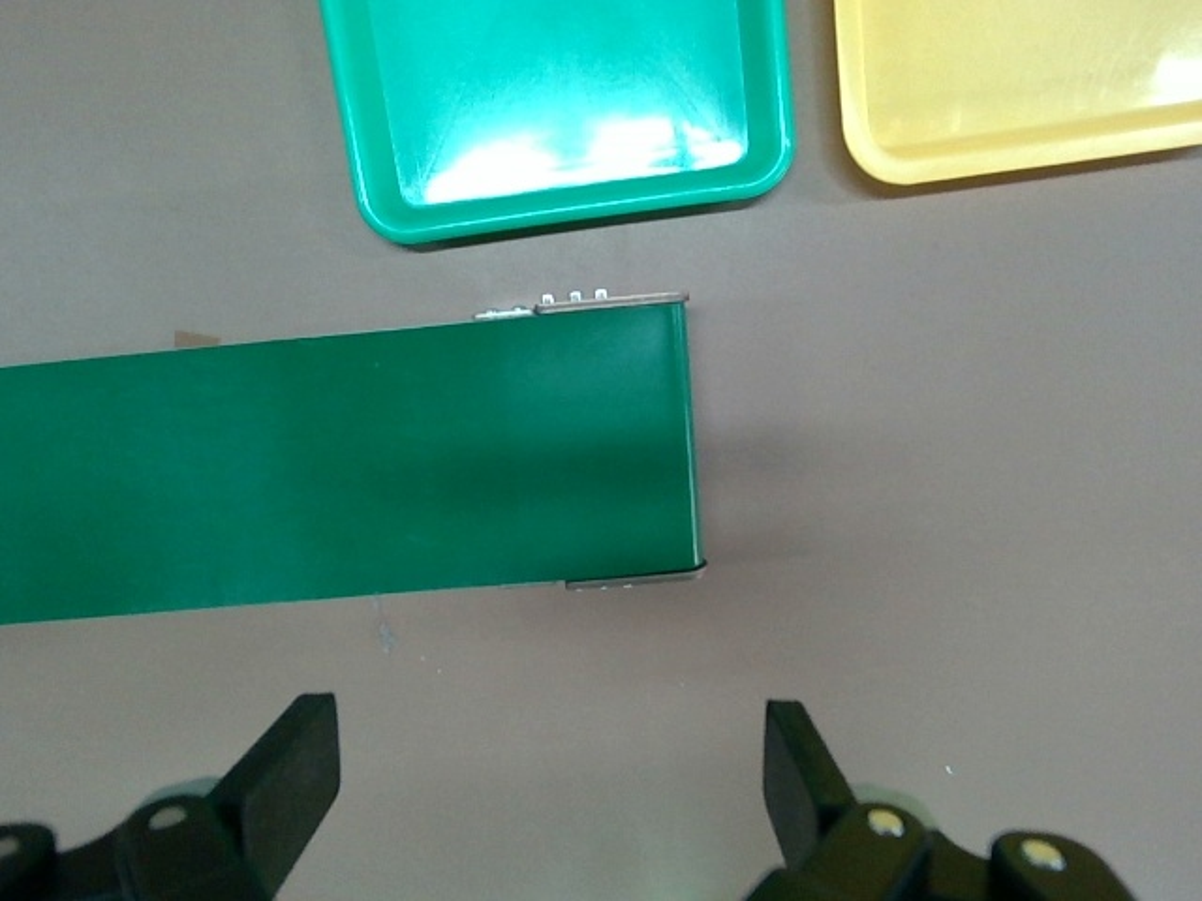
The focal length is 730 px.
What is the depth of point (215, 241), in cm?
44.7
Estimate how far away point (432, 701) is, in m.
0.512
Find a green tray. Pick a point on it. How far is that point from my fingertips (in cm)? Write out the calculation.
Where the fingertips would meet: pixel (557, 717), depth ≈ 16.4 cm
Green tray: pixel (498, 113), depth ≈ 42.9 cm
Ahead = object depth - fingertip depth = 42.9 - 16.4 = 26.5 cm
Right of the fingertips ≈ -5.3 cm
Down from the fingertips ≈ -26.1 cm
Distance = √(ahead² + right² + down²) = √(26.5² + (-5.3)² + (-26.1)²) = 37.6 cm
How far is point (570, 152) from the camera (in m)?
0.432
